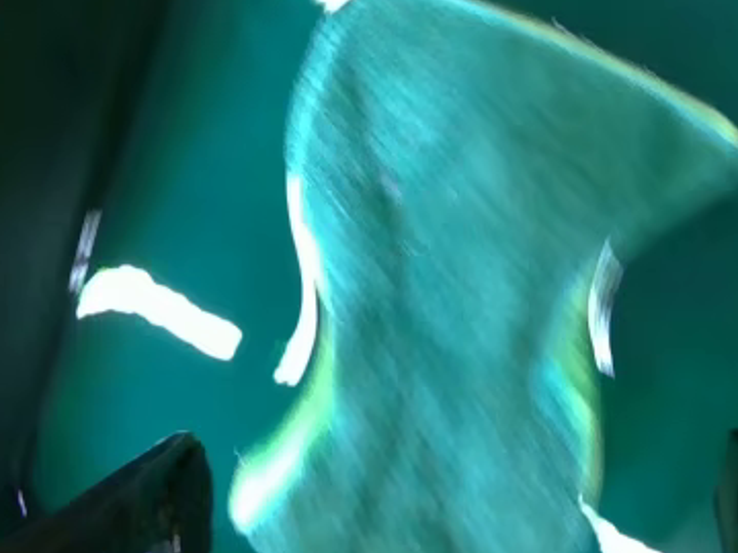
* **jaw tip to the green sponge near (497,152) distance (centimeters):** 4.7
